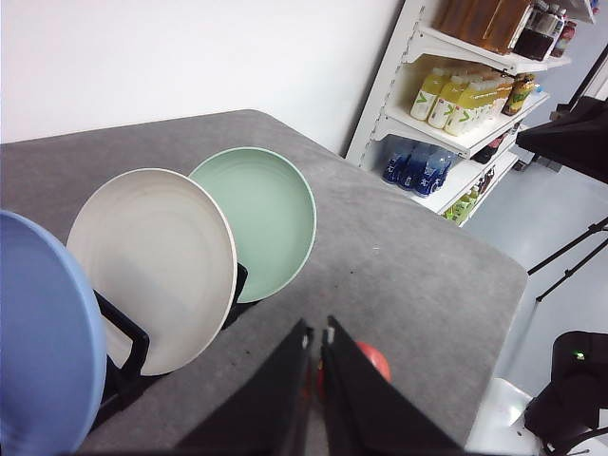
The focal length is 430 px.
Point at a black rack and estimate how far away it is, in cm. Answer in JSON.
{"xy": [125, 385], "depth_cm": 41.4}
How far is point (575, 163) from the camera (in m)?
0.30
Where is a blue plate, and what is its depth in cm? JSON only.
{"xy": [51, 327], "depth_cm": 33.3}
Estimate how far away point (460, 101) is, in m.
1.63
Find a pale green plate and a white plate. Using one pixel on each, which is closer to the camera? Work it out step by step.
Pale green plate: pixel (260, 192), depth ≈ 58.9 cm
White plate: pixel (150, 239), depth ≈ 46.1 cm
Depths: 46.1 < 58.9
Closer: white plate
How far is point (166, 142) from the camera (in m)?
0.89
